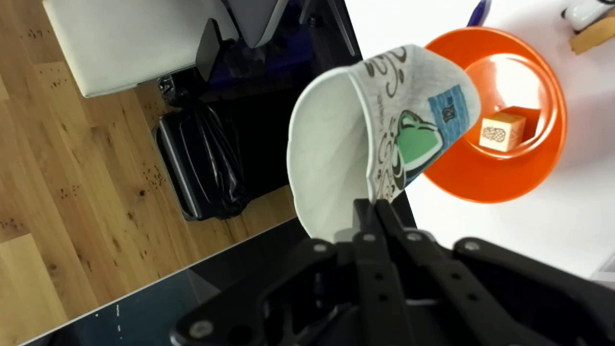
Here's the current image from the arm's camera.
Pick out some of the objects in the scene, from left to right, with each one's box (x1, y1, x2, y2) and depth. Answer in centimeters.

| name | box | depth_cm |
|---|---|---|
| white chair | [43, 0, 239, 97] | 108.7 |
| black bag | [156, 101, 250, 221] | 144.7 |
| white chair | [228, 0, 288, 48] | 112.0 |
| orange bowl | [425, 27, 566, 203] | 36.4 |
| wooden block | [479, 112, 526, 152] | 36.0 |
| wooden block | [569, 16, 615, 55] | 28.4 |

